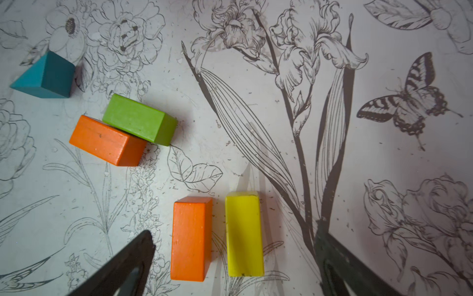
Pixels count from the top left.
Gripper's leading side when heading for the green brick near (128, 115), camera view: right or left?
left
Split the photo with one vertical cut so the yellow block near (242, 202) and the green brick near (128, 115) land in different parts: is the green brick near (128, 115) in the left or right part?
left
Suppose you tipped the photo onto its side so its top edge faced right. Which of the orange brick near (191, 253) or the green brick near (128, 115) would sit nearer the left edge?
the orange brick
